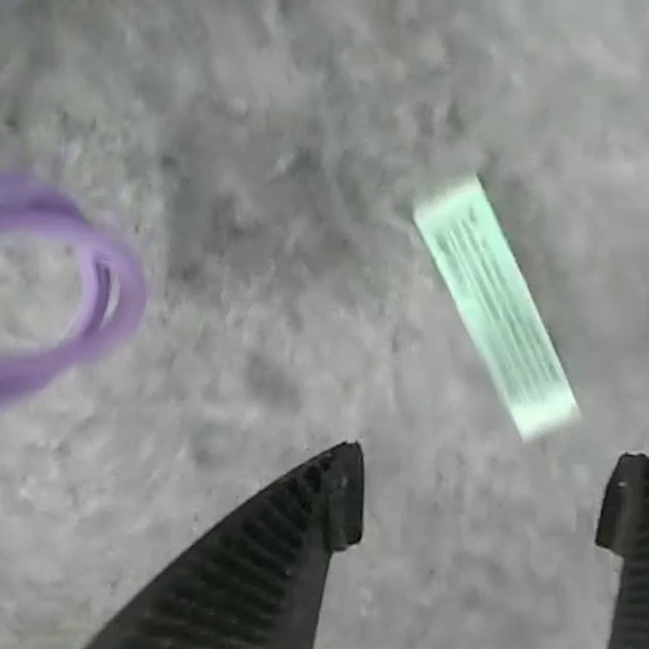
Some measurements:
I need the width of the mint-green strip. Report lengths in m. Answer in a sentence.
That'd be about 0.018 m.

